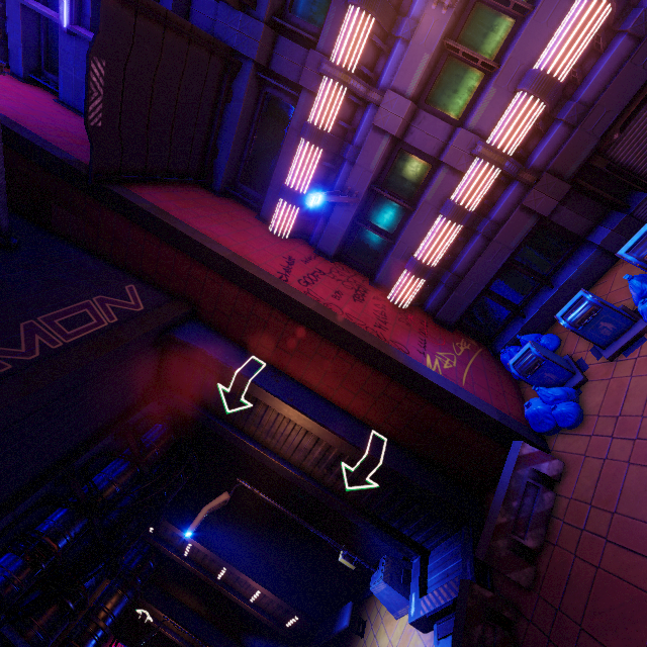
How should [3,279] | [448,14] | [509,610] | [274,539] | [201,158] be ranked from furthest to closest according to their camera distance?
[274,539] > [201,158] > [448,14] > [3,279] > [509,610]

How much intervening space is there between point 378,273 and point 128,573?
16.9 meters

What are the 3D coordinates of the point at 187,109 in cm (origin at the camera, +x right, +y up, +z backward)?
(-399, 627, -949)

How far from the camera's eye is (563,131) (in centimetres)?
827

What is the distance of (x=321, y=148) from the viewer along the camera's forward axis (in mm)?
9648

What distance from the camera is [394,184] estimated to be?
10.4m

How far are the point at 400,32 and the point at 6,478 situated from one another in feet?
43.9

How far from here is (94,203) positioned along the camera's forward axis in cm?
877

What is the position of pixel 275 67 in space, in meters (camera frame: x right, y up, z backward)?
(-1.46, 7.81, -9.86)

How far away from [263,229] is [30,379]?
7354 millimetres

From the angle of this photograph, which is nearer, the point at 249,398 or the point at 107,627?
the point at 249,398

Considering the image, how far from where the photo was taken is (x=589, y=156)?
8086 millimetres

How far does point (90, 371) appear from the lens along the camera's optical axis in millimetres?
6488

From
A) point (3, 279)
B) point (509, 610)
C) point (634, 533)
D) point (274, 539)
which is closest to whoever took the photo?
point (634, 533)

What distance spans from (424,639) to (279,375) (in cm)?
711

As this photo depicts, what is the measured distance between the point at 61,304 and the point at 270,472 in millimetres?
7593

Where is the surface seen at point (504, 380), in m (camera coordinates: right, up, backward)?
(5.39, -1.70, -9.62)

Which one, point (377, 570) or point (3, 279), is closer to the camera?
point (3, 279)

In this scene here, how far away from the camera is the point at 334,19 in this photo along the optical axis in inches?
339

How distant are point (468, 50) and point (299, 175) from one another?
527cm

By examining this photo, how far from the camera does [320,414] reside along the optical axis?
8352 mm

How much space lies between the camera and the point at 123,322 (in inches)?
299

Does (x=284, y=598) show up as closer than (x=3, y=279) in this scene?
No
